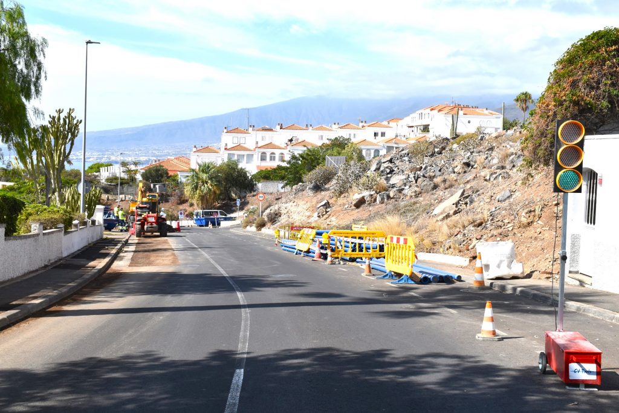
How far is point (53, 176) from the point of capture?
35.3m

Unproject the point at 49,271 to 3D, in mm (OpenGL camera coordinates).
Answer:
(-7471, -1879, -17953)

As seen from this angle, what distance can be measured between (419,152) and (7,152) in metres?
35.5

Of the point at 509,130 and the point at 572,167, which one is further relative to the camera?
the point at 509,130

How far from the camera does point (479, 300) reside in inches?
537

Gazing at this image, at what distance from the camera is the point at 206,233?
51.4 metres

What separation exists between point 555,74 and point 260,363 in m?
15.7

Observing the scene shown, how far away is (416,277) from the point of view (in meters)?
16.8

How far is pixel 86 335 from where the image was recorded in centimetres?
962

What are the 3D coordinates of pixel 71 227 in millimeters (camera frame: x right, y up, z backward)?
(-10306, -891, -27031)

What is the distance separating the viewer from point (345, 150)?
7981cm

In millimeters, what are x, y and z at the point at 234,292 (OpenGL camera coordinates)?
(-1777, -2026, -14727)

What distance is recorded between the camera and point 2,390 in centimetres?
661

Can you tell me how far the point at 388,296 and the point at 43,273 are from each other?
9910 millimetres

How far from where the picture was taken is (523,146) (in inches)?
855

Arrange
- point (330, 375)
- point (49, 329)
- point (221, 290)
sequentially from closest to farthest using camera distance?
point (330, 375), point (49, 329), point (221, 290)

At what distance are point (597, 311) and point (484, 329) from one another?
351 centimetres

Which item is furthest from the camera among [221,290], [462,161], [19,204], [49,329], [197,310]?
[462,161]

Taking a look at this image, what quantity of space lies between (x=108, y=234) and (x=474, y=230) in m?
30.1

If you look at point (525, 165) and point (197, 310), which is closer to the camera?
point (197, 310)

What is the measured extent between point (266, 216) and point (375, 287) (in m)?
42.4

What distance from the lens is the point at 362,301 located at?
43.6 ft
